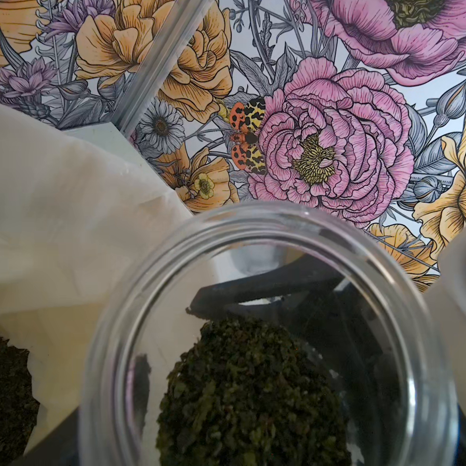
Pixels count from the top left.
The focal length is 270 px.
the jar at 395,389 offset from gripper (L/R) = Right: 36 millimetres
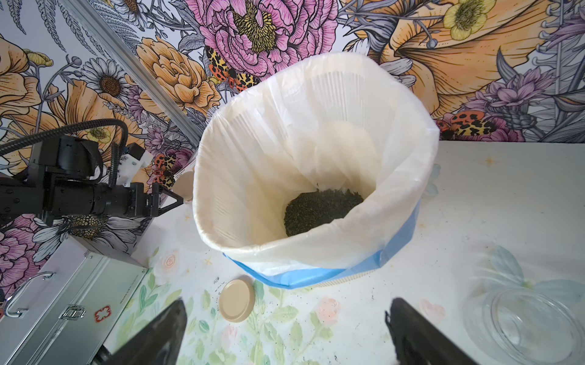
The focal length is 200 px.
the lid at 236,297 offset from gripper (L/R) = Left: 115 millimetres
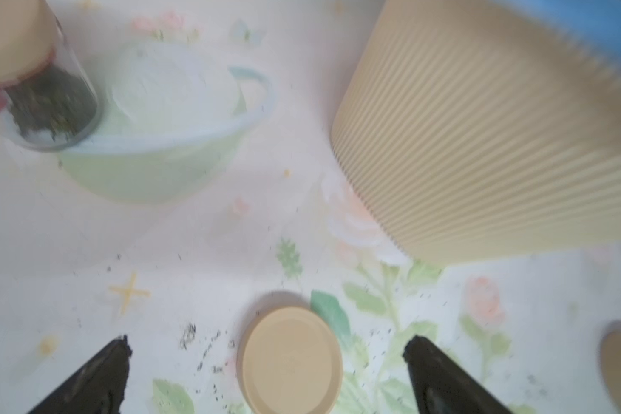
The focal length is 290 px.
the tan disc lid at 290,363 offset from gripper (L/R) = Right: 15 millimetres
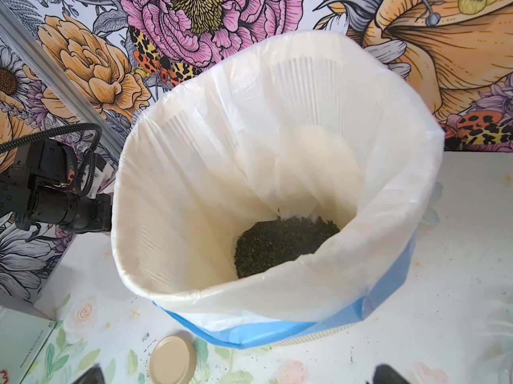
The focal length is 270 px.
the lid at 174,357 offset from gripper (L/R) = Left: 110 millimetres
